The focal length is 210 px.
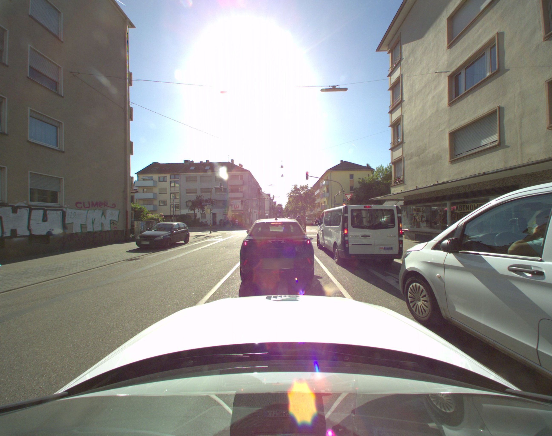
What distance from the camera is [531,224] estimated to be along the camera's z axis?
1733mm

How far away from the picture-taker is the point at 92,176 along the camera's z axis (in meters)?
12.0

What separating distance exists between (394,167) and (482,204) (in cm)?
1482

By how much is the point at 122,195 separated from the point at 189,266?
36.3 feet

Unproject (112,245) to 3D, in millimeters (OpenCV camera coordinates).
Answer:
(-10318, 1730, 12759)

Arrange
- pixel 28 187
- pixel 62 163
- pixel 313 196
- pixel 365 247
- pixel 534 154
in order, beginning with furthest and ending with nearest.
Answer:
pixel 313 196 > pixel 62 163 > pixel 28 187 > pixel 534 154 > pixel 365 247

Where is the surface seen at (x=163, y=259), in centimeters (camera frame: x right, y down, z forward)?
(-472, 172, 834)

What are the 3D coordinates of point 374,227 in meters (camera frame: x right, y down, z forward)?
(2.85, 0.32, 6.19)

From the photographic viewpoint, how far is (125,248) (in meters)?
11.3

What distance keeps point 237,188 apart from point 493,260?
156 ft

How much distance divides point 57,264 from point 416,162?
17801 mm

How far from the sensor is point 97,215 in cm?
1225

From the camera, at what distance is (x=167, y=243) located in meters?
11.9

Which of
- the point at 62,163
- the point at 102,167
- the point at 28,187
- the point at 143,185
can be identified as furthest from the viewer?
the point at 143,185

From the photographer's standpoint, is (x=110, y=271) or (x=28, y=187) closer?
(x=110, y=271)

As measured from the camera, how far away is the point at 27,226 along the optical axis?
8817mm

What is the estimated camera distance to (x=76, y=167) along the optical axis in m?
11.0

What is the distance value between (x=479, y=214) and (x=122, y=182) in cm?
1779

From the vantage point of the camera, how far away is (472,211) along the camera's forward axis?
236 centimetres

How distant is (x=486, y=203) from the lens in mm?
2247

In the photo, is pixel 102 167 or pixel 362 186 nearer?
pixel 102 167

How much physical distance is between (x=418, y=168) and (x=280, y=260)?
1214cm

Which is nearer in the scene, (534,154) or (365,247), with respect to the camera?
(365,247)
